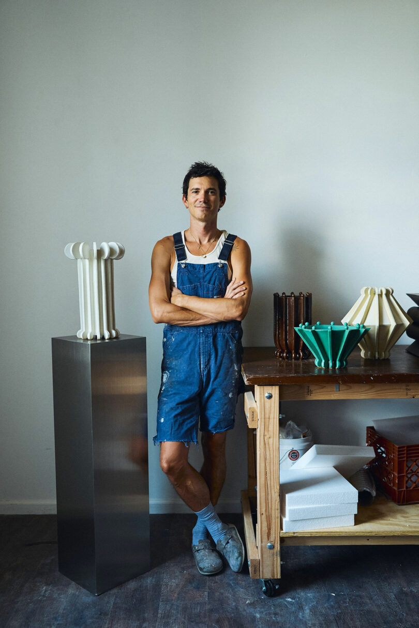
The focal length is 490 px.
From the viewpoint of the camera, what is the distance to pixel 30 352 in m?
2.77

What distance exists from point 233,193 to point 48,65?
1211 millimetres

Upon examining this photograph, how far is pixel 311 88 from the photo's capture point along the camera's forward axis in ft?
8.59

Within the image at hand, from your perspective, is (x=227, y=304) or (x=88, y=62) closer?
(x=227, y=304)

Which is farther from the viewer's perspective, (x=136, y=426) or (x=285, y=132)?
(x=285, y=132)

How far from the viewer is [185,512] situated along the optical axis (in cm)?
277

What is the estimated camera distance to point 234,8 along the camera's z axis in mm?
2592

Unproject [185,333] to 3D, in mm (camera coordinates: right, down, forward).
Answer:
(-107, 90, 2227)

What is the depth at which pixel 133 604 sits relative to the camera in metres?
1.95

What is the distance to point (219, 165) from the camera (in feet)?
8.72

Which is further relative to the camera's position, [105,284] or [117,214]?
[117,214]

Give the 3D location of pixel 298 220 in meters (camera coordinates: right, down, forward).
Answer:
(0.49, -0.51, 2.68)

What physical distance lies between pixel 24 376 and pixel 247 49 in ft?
7.12

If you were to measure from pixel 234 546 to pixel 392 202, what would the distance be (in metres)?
1.93

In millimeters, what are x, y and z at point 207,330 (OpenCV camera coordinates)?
(-8, 73, 2215)

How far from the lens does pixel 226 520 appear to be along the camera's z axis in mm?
2670

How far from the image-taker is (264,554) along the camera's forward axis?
6.42 feet

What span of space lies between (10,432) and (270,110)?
2309 millimetres

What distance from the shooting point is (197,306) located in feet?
7.09

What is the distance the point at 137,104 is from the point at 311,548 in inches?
97.1

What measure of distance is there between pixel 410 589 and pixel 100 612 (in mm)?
1263
